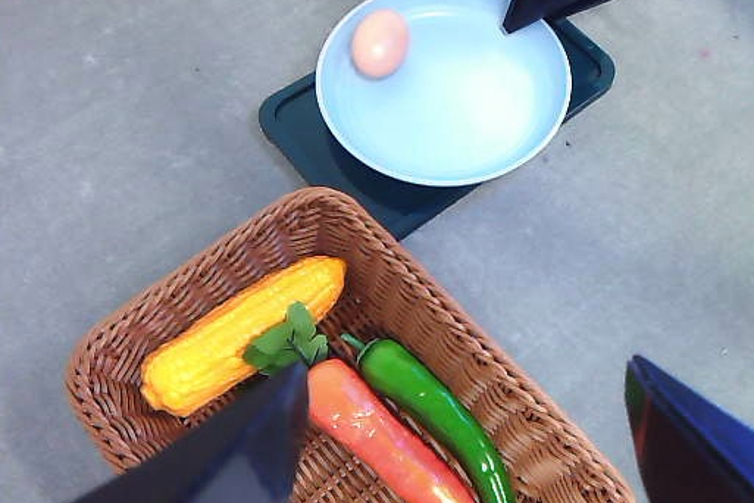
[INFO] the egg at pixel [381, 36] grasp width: 44 millimetres
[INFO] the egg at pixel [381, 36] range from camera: 534 millimetres
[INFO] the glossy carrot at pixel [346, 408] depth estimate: 390 millimetres
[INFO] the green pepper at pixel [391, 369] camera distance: 406 millimetres
